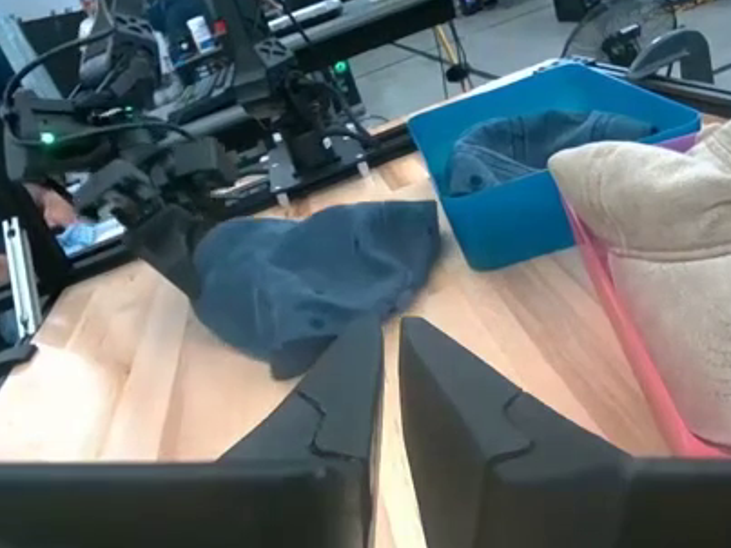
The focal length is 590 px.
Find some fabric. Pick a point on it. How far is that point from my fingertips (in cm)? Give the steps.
Where the fingertips would meet: at (393, 341), depth: about 10.9 cm
Fabric: at (311, 273), depth: about 49.6 cm
Forward = object depth - fingertip depth = 49.6 - 10.9 = 38.7 cm
Right of the fingertips: about -3.2 cm
Down from the fingertips: about 0.8 cm
Total distance = sqrt(forward^2 + right^2 + down^2) = sqrt(38.7^2 + (-3.2)^2 + 0.8^2) = 38.8 cm
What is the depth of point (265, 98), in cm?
69.1
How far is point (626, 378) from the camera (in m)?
0.309
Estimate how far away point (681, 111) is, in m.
0.440
